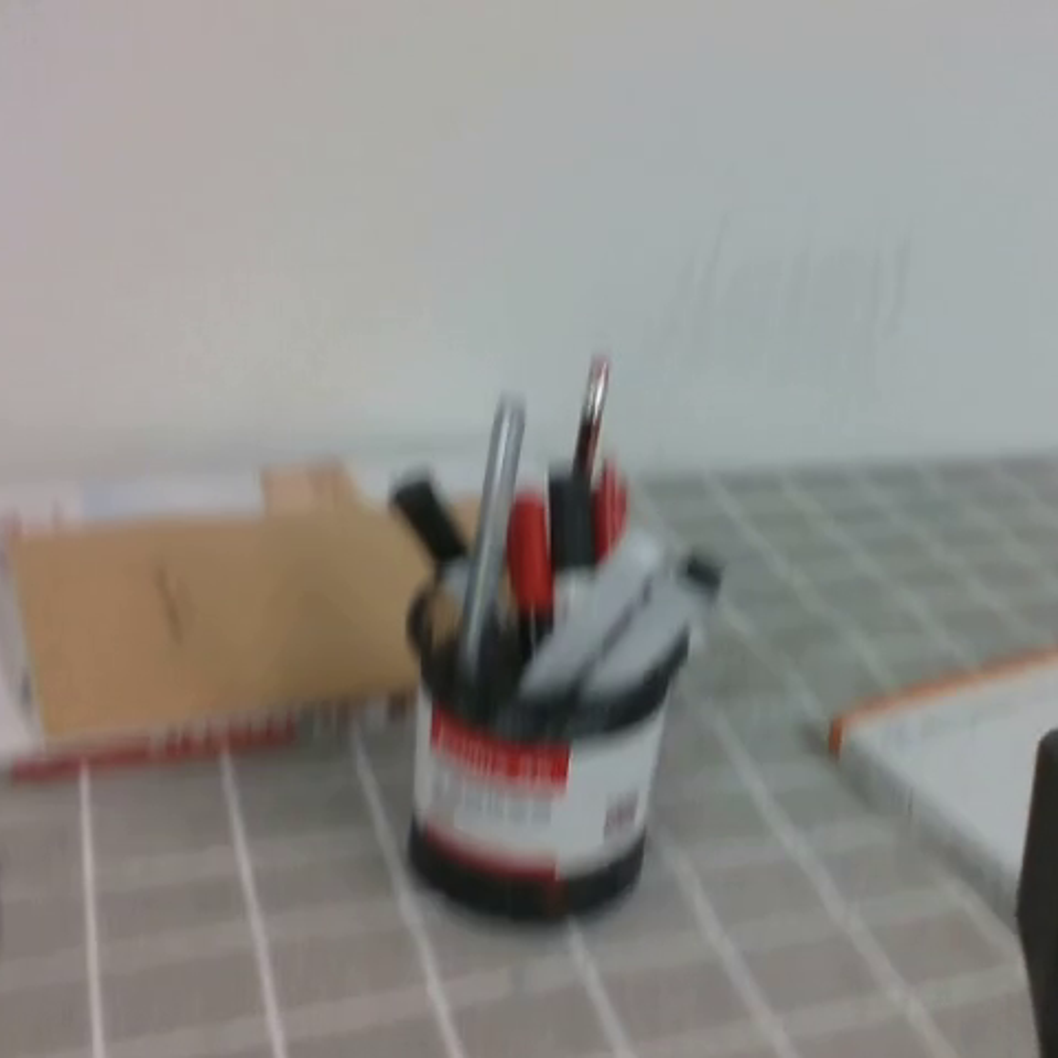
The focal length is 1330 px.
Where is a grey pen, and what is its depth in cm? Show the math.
Position in the image: (499, 486)
Edges: (466, 682), (514, 397)
Apparent size = sqrt((514 - 466)^2 + (682 - 397)^2) = 289 px
True size: about 8.9 cm
Depth = focal length * true size / apparent size = 1330 * 8.9 / 289 = 41.0 cm
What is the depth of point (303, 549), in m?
0.583
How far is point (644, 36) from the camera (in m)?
0.627
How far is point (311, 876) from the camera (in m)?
0.445
